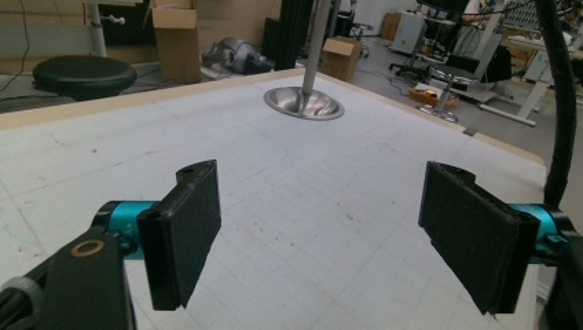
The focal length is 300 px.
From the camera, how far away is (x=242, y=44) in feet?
8.67

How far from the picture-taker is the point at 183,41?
7.087ft

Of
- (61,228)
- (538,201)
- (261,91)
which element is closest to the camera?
(61,228)

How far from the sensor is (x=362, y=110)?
0.57m

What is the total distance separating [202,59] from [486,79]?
3.10m

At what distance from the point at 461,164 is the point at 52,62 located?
1335 mm

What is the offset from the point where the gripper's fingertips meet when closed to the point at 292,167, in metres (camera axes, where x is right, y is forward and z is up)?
(-0.009, 0.250, 0.005)

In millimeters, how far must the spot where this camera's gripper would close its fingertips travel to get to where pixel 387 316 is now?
155

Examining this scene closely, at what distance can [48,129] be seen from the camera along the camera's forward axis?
0.35m

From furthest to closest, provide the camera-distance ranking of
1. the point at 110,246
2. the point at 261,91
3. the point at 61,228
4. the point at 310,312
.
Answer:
the point at 261,91 → the point at 61,228 → the point at 310,312 → the point at 110,246

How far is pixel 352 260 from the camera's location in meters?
0.25

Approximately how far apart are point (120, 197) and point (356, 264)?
0.22 metres

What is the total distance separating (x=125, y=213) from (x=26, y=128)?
1.242 ft

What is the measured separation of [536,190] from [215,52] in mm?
2687

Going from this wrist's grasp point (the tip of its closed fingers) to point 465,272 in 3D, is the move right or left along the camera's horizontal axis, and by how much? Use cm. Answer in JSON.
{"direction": "right", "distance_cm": 3.7}

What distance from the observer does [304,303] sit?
21.3 cm

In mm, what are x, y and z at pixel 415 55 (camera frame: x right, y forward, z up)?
(1658, 3965, 1459)

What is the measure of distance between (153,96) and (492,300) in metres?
0.51

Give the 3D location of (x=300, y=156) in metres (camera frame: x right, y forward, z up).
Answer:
(0.011, 0.388, 0.012)

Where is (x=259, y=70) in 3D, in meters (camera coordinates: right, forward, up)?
(-0.286, 2.621, 0.827)

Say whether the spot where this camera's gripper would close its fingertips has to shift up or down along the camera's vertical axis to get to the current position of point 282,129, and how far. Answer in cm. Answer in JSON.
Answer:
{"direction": "up", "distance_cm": 6.0}

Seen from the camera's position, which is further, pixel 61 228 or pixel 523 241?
pixel 61 228

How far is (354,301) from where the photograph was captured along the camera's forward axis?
0.722ft

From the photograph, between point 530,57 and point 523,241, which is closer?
point 523,241

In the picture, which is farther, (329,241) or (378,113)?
(378,113)

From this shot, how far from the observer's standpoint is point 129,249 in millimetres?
74

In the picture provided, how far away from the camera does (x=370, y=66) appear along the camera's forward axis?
3.79 metres
